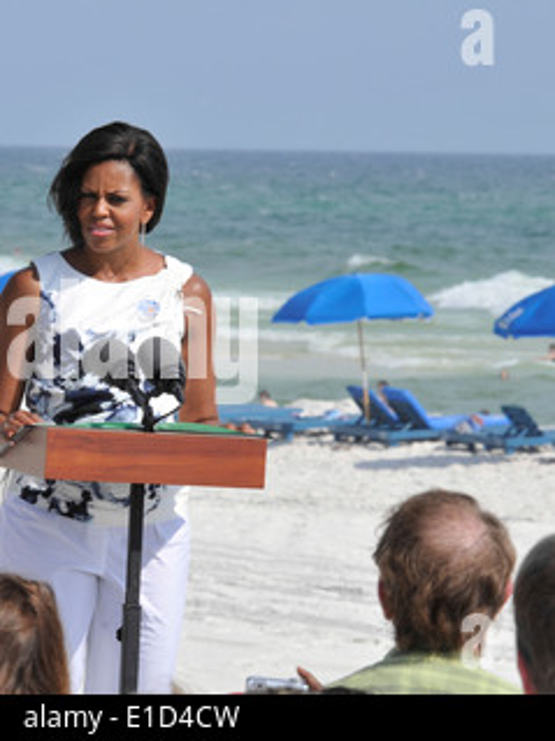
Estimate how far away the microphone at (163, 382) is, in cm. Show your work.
Opposite edges: (158, 336), (164, 422)
Physical size across the line of sight ≈ 16.4 cm
Size in pixels = √((164 - 158)² + (422 - 336)²) = 86 px
Focal length ≈ 1680 px
Depth = focal length × physical size / size in pixels = 1680 × 16.4 / 86 = 320.4 cm
